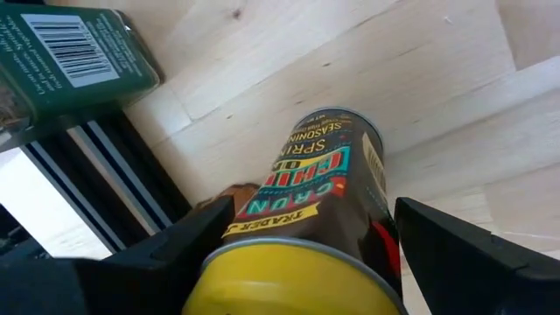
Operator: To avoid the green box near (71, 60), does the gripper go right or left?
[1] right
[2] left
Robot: 1
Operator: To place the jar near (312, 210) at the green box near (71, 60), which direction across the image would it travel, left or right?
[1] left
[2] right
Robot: 1
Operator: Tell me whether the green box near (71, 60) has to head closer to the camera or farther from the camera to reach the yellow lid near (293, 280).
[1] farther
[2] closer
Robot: 2
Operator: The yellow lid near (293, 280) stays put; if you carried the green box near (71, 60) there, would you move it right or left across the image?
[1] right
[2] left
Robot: 1
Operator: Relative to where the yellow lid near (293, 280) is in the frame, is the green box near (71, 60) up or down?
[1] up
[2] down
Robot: 1
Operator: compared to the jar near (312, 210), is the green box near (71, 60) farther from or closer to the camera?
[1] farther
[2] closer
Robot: 1
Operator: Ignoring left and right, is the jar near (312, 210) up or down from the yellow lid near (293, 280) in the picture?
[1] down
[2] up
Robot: 2
